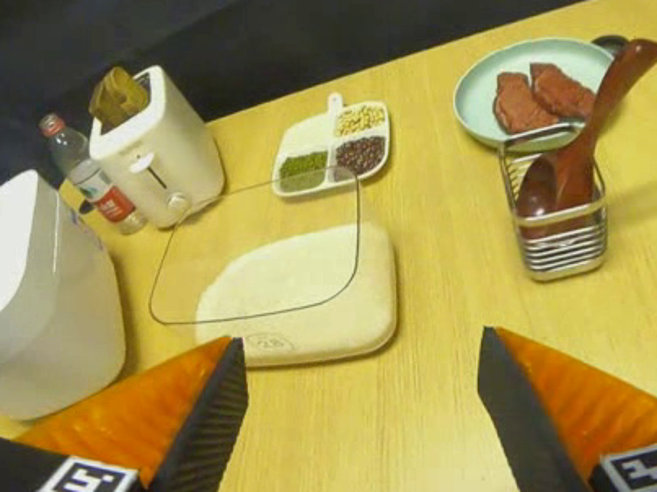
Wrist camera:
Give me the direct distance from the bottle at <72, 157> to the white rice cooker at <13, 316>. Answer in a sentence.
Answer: The distance from the bottle at <72, 157> to the white rice cooker at <13, 316> is 0.283 m.
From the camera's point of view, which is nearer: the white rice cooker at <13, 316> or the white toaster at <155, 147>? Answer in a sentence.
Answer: Of the two, the white rice cooker at <13, 316> and the white toaster at <155, 147>, the one nearest the camera is the white rice cooker.
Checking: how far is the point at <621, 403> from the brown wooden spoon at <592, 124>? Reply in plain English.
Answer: Straight-line distance, the point at <621, 403> to the brown wooden spoon at <592, 124>: 0.284 m.
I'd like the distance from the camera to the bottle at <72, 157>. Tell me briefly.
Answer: The bottle at <72, 157> is at a depth of 0.607 m.
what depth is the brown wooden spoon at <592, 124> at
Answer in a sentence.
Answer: From the viewpoint of this photo, the brown wooden spoon at <592, 124> is 0.323 m away.
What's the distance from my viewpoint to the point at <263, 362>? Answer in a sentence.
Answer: The point at <263, 362> appears at a camera distance of 0.462 m.
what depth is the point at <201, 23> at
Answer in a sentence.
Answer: The distance from the camera to the point at <201, 23> is 0.770 m.
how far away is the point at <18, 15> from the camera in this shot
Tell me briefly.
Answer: The depth at the point at <18, 15> is 0.715 m.
